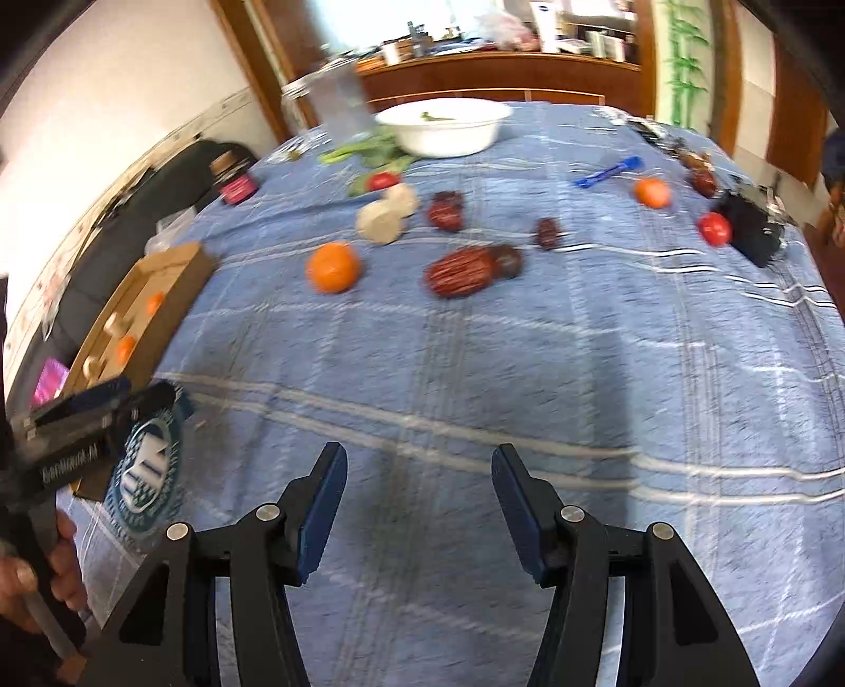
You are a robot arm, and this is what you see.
What is the Euclidean distance between the loose orange seen at (334, 267) and the white bowl seen at (444, 127)? Use mm. Use a full sentence.
=> The straight-line distance between the loose orange seen at (334, 267) and the white bowl seen at (444, 127) is 196 mm.
From this vantage point, how far off is the large wrinkled date seen at (462, 272)? Use mm. Use a full sentence.
=> The large wrinkled date seen at (462, 272) is at a depth of 184 mm.
Give me the width of the loose orange seen at (334, 267), please. Use mm. Use a full sentence.
=> Measured across, the loose orange seen at (334, 267) comes to 39 mm.
